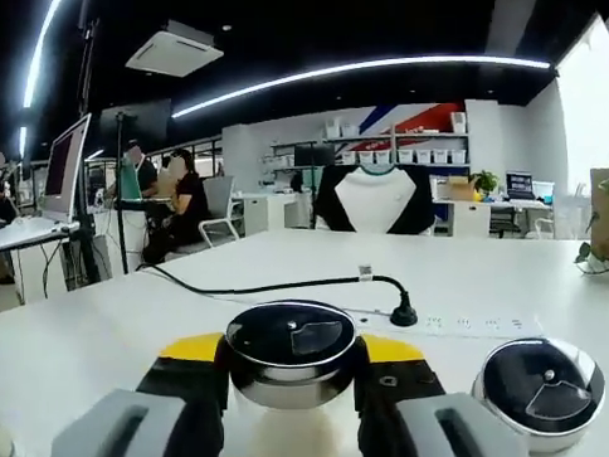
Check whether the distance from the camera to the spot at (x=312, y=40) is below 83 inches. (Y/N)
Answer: N.
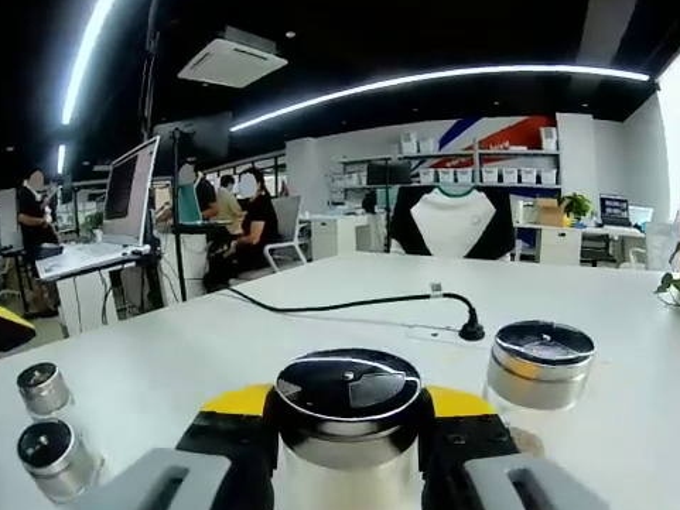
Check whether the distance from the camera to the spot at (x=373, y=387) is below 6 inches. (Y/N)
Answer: Y.
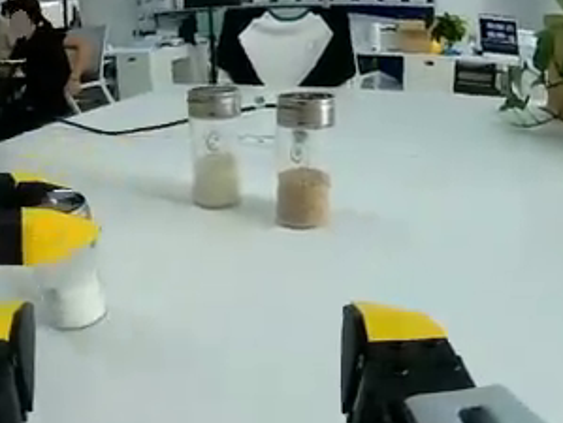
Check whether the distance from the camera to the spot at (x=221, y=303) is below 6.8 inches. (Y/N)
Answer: N.
